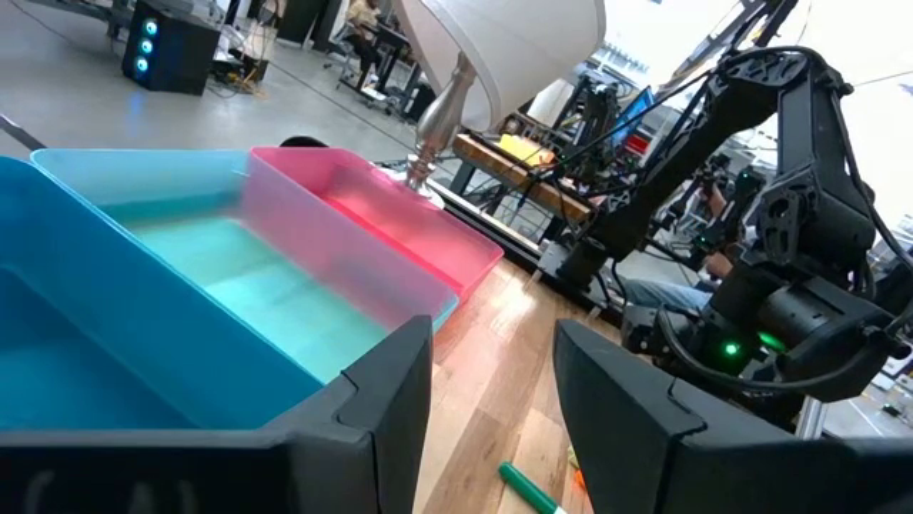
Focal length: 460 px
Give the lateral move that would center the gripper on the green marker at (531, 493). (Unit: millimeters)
40 millimetres to the right
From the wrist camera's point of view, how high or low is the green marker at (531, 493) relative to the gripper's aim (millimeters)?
206 millimetres down
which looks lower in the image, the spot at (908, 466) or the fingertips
the spot at (908, 466)
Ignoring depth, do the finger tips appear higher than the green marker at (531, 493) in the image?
yes
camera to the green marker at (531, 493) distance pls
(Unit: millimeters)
320 millimetres
